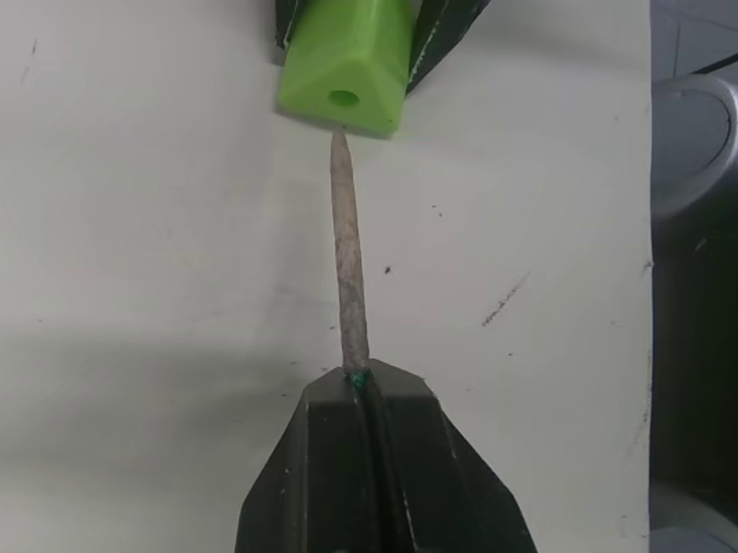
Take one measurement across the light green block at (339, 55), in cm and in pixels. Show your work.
Real size ≈ 3.0 cm
Endpoints: (289, 45), (407, 69)
Size in the image = √((407 − 289)² + (69 − 45)²) = 120 px
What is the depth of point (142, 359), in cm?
12.9
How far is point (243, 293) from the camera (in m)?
0.14
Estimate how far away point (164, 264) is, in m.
0.13
